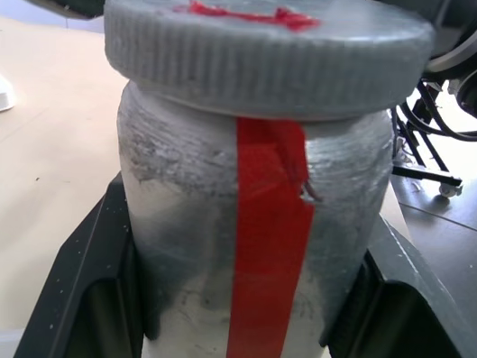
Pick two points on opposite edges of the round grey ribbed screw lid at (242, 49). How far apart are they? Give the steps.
True span ≈ 5.1 cm
Edges: (105, 39), (425, 63)
Span in the image = √((425 - 105)² + (63 - 39)²) = 321 px
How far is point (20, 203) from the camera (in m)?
0.26
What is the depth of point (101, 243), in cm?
6.3
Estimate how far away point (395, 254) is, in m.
0.06
